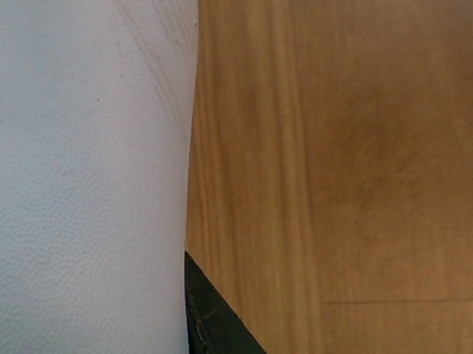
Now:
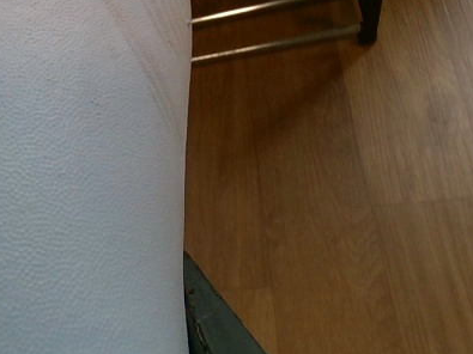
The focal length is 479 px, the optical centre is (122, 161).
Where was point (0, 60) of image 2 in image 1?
moved
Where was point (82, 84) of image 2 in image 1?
moved
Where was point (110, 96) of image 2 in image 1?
moved
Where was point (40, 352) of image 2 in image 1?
moved
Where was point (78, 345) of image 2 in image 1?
moved
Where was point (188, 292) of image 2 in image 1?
on the gripper
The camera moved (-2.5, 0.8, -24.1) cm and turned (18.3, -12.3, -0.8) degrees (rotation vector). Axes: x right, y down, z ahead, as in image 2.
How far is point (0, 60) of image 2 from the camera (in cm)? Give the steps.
Same point in image 1: it moved, so can't triangulate
Depth ≈ 6.4 cm
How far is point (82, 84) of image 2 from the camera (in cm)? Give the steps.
Same point in image 1: it moved, so can't triangulate
Depth ≈ 6.7 cm
